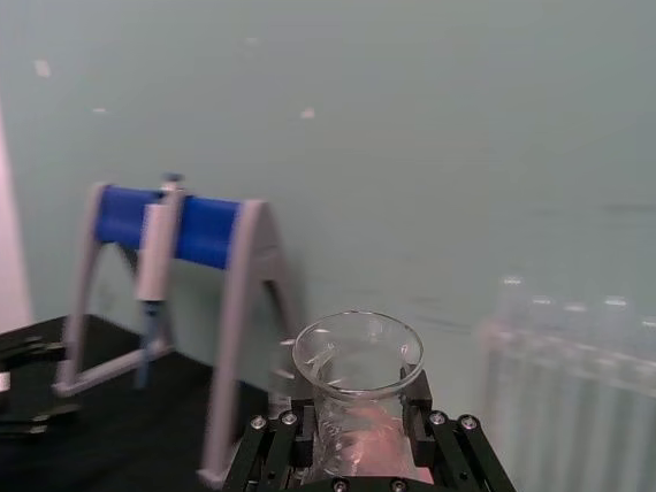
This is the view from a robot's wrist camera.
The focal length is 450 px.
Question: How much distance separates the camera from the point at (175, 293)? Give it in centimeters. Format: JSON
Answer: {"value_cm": 70.1}

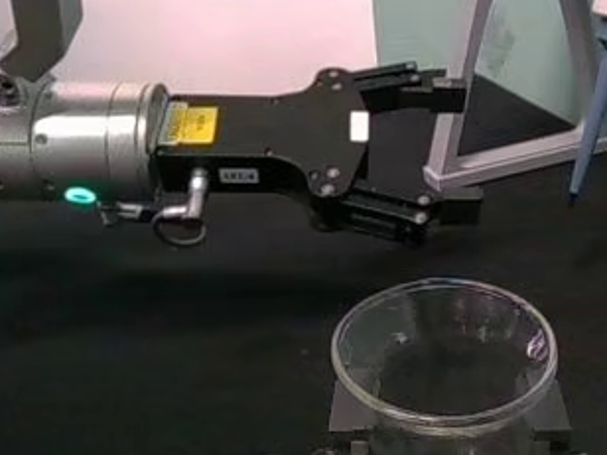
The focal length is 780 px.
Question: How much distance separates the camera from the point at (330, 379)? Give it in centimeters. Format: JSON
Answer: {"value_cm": 40.5}

